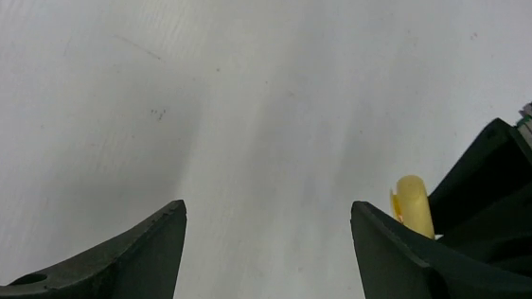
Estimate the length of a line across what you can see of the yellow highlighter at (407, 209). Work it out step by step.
True size ≈ 1.8 cm
Opposite edges: (393, 212), (428, 205)
Size in pixels = √((428 - 393)² + (212 - 205)²) = 36 px
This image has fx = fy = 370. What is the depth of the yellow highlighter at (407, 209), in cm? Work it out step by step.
Distance from the camera = focal length × true size / size in pixels = 370 × 1.8 / 36 = 18.5 cm
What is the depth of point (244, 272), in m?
0.269
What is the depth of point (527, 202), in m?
0.159
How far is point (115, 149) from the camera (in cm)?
21.8
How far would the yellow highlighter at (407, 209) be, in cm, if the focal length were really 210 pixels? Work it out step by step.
Distance from the camera = focal length × true size / size in pixels = 210 × 1.8 / 36 = 10.5 cm
